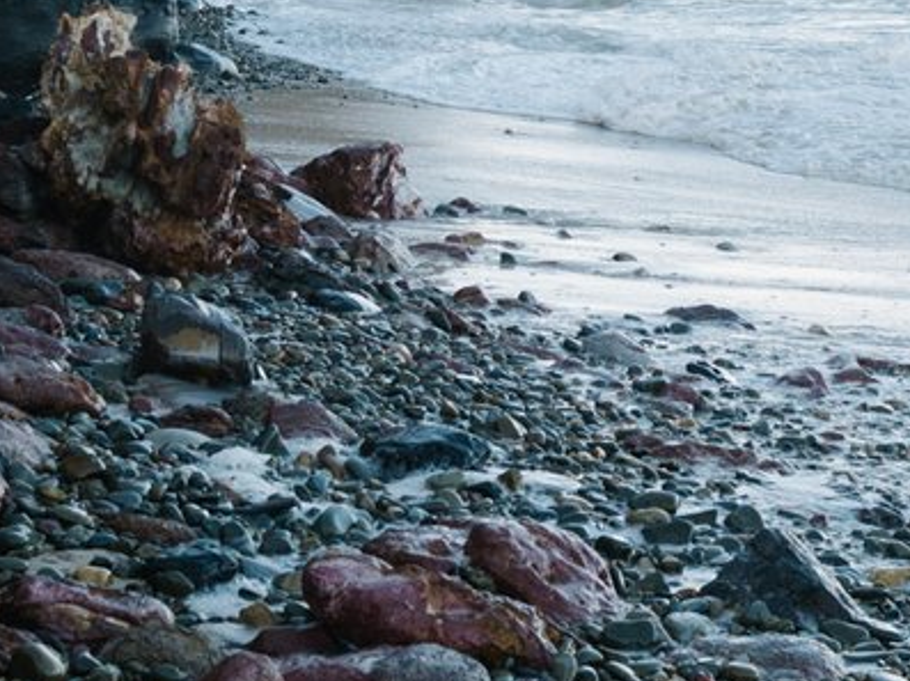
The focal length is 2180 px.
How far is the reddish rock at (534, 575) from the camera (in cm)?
496.5
